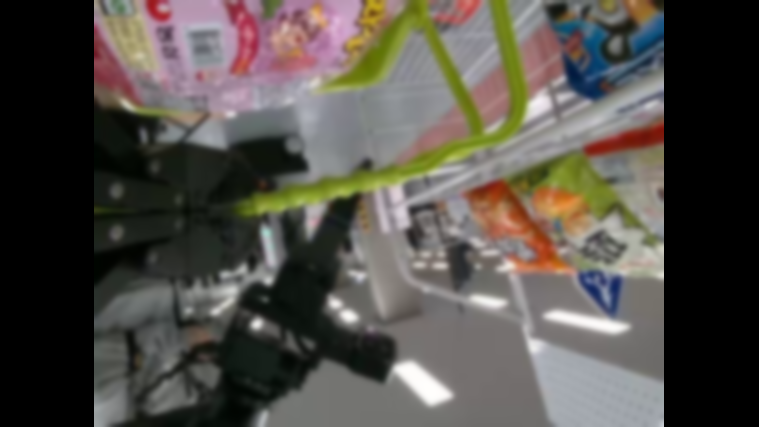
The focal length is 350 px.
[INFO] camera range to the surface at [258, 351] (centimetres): 33.3
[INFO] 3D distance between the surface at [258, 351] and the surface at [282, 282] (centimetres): 7.1
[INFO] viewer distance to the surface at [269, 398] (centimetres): 34.1
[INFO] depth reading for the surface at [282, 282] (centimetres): 33.2
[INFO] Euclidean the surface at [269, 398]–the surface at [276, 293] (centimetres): 10.9
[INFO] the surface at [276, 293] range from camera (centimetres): 33.0
